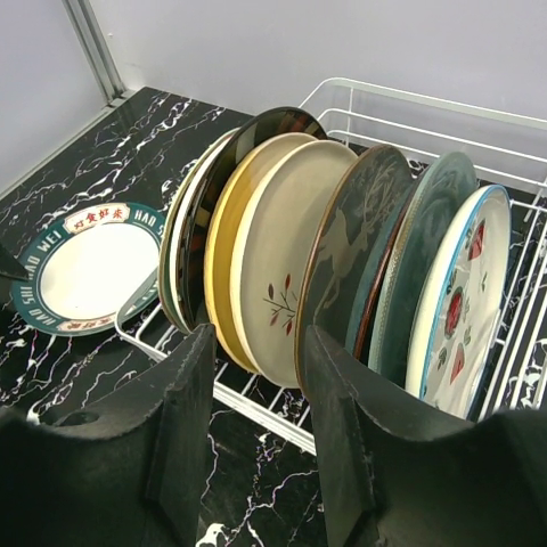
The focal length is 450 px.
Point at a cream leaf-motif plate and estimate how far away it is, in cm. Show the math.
Location: (284, 213)
Edges: (253, 364), (310, 143)
Size in pixels = √((310 − 253)² + (364 − 143)²) = 228 px
Physical size ≈ 17.0 cm
Distance from the camera = focal length × physical size ÷ size in pixels = 450 × 17.0 ÷ 228 = 33.6 cm
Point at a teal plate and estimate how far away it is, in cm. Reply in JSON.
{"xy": [448, 182], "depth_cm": 29.5}
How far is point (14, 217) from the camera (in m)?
0.631
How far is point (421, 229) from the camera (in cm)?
26.2
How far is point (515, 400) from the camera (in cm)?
37.8
